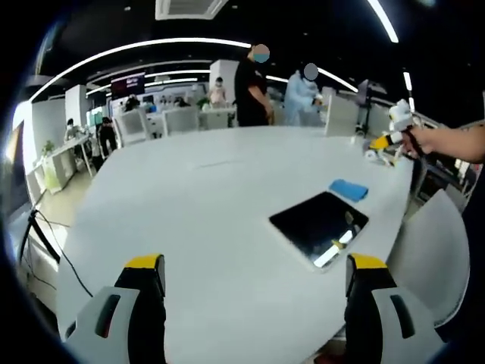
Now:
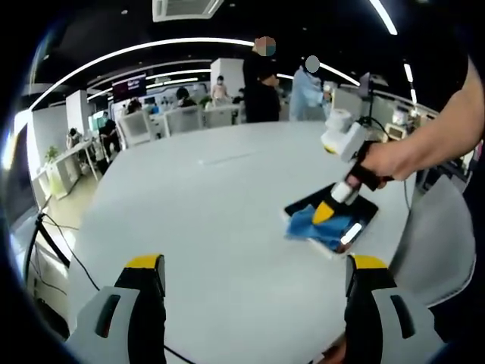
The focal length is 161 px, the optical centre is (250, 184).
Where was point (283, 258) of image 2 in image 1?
[270, 266]
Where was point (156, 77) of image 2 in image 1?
[156, 76]
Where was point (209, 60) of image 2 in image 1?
[209, 61]
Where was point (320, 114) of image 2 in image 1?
[316, 120]
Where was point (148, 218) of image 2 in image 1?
[139, 219]
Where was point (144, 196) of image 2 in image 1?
[137, 197]
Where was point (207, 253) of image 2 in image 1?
[196, 258]
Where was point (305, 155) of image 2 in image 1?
[299, 161]
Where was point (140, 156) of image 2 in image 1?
[135, 156]
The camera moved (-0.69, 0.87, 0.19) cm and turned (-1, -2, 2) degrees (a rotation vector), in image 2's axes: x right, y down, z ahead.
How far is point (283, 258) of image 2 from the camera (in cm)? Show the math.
Match in image 1: (270, 266)
Lens distortion: too large to triangulate
Depth by eye: about 24.2 cm
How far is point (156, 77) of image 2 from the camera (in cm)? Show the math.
Match in image 1: (156, 76)
Lens distortion: too large to triangulate
Depth by eye: about 433.8 cm
